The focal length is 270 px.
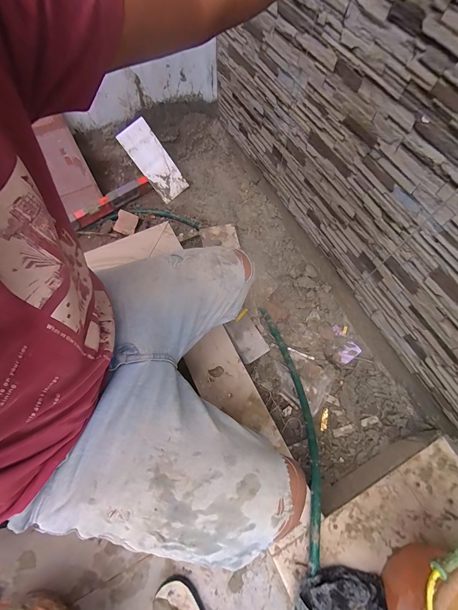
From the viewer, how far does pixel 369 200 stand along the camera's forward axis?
53.6 cm

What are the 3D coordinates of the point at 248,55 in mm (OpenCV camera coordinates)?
(50, -628, 670)

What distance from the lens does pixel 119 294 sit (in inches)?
17.21

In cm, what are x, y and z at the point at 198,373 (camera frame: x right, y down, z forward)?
(-6.8, 15.5, 60.7)

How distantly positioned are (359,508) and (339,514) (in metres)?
0.042

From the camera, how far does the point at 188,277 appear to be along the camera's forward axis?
0.489m

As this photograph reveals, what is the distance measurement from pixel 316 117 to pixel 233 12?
15.00 inches

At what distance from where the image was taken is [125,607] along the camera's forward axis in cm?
52.4

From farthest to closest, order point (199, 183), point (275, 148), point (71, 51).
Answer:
1. point (199, 183)
2. point (275, 148)
3. point (71, 51)

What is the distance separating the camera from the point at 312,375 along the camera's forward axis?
76.7 cm

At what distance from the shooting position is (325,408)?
0.731 meters

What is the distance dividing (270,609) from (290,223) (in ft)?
3.094

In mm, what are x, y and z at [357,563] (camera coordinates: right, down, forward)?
(230, 465, 479)

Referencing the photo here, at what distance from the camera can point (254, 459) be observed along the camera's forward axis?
368 mm

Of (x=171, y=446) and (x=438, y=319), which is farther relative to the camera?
(x=438, y=319)

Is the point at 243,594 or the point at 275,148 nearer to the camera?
the point at 243,594

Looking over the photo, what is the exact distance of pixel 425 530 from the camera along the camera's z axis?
0.502m

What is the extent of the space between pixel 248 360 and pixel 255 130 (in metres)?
0.669

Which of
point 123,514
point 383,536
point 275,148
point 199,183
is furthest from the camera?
point 199,183

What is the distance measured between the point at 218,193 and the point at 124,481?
923 mm

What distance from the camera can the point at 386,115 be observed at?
43.8 centimetres

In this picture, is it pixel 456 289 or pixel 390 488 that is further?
pixel 390 488

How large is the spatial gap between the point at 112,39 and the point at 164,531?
1.673ft
